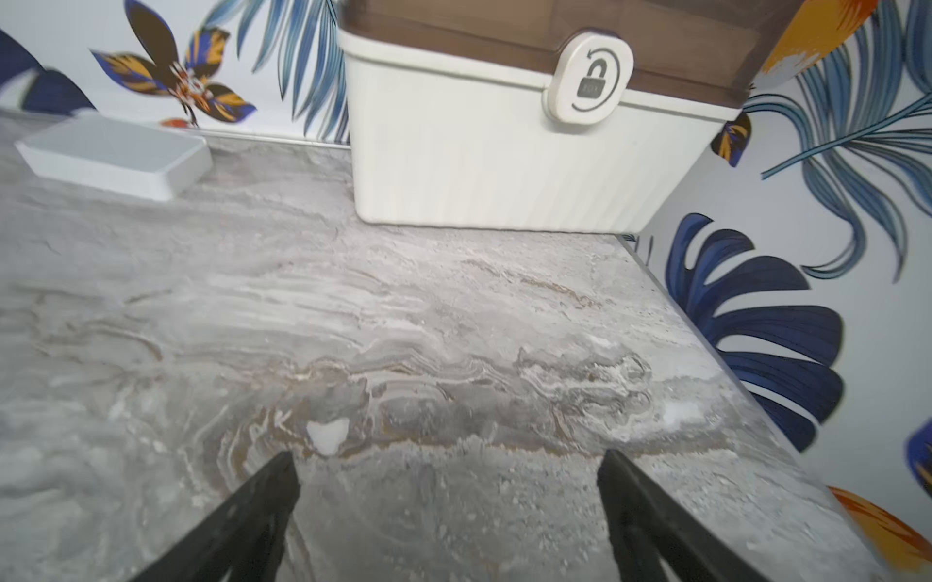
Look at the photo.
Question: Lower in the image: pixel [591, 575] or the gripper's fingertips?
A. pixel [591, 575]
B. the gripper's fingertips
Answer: A

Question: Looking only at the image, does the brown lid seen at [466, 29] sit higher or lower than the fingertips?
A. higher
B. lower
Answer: A

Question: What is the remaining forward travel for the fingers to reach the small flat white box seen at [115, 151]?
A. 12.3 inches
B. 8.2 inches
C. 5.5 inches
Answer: B

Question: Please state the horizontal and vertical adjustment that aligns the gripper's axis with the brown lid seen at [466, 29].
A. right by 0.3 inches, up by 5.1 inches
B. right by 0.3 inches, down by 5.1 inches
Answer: A

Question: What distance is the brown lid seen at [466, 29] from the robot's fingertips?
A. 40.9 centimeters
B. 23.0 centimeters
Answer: B

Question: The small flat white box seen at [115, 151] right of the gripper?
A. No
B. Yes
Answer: A

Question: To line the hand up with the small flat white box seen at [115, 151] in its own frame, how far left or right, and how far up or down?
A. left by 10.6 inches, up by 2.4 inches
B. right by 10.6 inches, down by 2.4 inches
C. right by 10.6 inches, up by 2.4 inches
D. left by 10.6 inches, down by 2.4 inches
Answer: A

